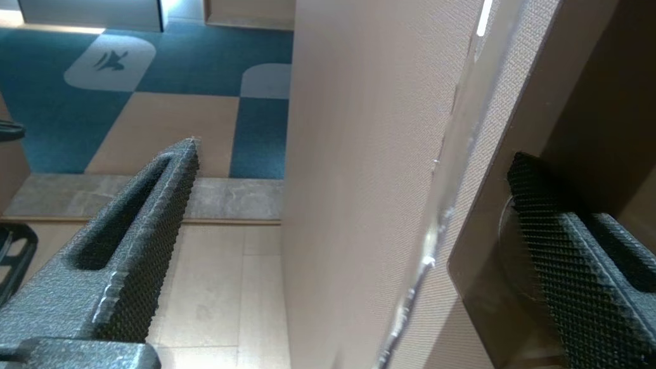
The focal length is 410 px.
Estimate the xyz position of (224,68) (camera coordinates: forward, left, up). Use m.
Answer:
(2.266, 0.575, 0.645)

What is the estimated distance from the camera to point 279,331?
3.464 feet

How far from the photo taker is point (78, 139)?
5.384ft

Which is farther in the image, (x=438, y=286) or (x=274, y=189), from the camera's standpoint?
(x=274, y=189)

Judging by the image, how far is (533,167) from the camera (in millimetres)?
123

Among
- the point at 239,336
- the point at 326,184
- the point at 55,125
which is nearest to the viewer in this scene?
the point at 326,184

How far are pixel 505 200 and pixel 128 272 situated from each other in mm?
122

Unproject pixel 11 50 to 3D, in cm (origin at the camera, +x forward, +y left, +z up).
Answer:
(227.7, 180.0, 76.3)

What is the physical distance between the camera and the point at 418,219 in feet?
0.845

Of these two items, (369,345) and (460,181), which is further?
(369,345)

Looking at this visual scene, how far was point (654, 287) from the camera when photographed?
81 millimetres

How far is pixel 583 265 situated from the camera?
0.085 metres

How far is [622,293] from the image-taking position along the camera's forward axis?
0.076 meters

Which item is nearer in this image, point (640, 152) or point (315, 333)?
point (640, 152)

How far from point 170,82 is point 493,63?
215.3cm

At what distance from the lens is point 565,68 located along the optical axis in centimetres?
11.8

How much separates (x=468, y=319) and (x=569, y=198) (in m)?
0.114

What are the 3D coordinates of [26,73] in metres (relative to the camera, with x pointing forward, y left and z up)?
(2.062, 1.551, 0.569)

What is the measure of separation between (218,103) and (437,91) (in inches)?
72.82

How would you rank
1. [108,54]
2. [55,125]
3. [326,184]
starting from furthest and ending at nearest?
1. [108,54]
2. [55,125]
3. [326,184]

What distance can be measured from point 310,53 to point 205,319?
755mm

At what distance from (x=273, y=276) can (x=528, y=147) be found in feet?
3.652

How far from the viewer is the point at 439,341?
231mm
